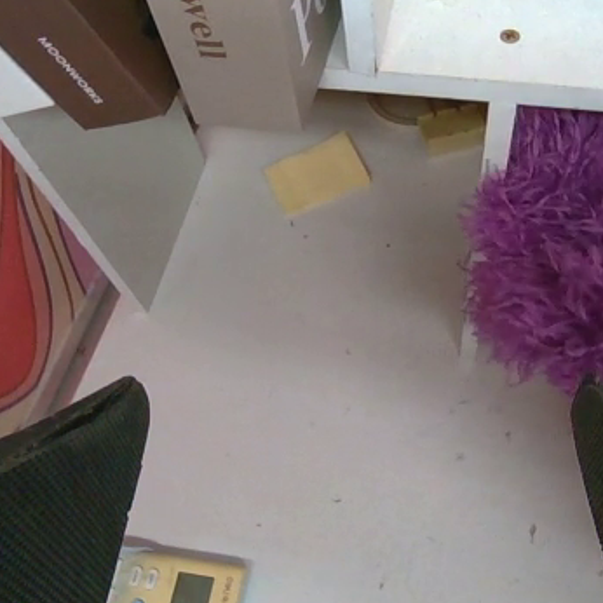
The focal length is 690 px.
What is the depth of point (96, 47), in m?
0.226
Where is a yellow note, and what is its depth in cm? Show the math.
Position in the image: (328, 171)
Opposite edges: (276, 195), (358, 157)
Apparent size = √((358 - 276)² + (195 - 157)²) = 90 px
Physical size ≈ 7.4 cm
Depth = focal length × physical size / apparent size = 690 × 7.4 / 90 = 56.7 cm
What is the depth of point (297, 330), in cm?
49.5
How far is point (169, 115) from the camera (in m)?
0.501
